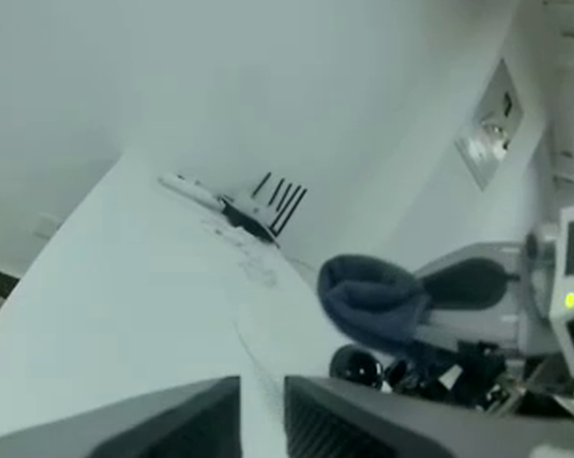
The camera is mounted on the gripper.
farthest of the spot at pixel 451,88 and the cloth at 377,292 = spot at pixel 451,88
depth of the spot at pixel 114,267 (cm) = 32.9
distance camera to the spot at pixel 269,354 (cm) = 37.9
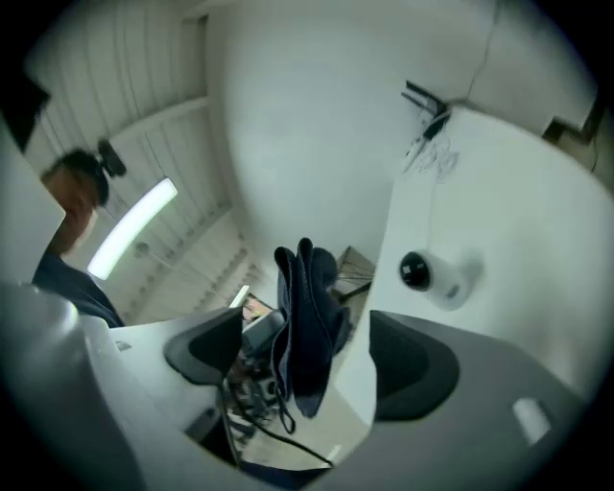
farthest of the spot at pixel 420,222 and the cloth at 305,316 = spot at pixel 420,222
depth of the spot at pixel 382,168 (cm) = 89.0
distance camera to the spot at pixel 389,289 (cm) = 38.3
